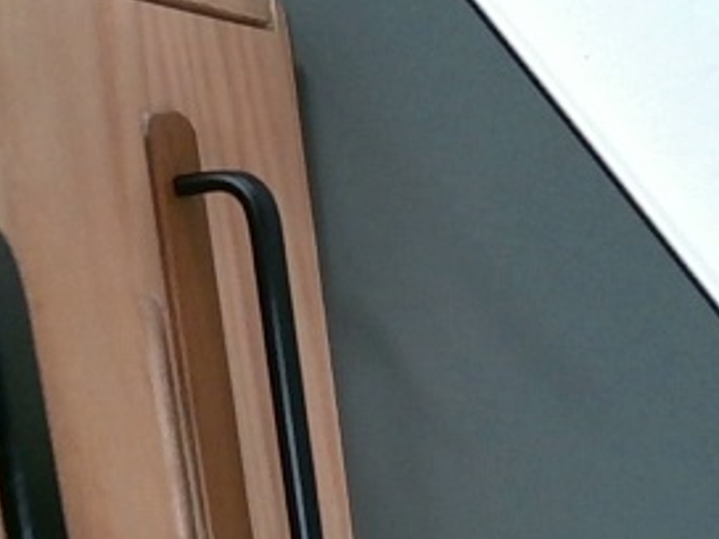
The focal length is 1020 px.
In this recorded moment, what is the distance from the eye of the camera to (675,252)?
0.413 metres

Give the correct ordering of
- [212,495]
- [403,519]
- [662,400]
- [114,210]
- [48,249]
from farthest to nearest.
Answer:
[403,519] → [662,400] → [212,495] → [114,210] → [48,249]

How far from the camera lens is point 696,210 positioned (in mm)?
410

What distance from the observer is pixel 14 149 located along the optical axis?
0.257 metres

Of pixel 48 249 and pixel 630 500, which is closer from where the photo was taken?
pixel 48 249

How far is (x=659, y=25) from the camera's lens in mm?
408

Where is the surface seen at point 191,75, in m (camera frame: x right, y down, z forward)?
(-0.060, -0.069, 0.361)

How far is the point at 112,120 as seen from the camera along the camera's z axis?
306mm

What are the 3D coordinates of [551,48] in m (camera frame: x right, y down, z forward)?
(0.074, -0.087, 0.422)

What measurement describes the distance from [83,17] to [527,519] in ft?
0.927

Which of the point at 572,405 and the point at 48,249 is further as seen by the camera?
the point at 572,405

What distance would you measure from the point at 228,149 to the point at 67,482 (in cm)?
15.9

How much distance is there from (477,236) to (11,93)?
23.1 centimetres

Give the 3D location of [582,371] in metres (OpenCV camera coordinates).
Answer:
(0.091, 0.043, 0.433)

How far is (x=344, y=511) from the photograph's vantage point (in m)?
0.464

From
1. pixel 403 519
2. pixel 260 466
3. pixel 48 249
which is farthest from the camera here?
pixel 403 519

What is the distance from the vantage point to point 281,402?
1.088ft

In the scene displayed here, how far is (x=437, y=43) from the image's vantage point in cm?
43.7

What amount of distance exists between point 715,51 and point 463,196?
0.356 feet

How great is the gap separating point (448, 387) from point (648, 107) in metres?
0.141

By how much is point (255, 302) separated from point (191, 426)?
0.059 m

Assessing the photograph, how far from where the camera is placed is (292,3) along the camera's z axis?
45.5 centimetres
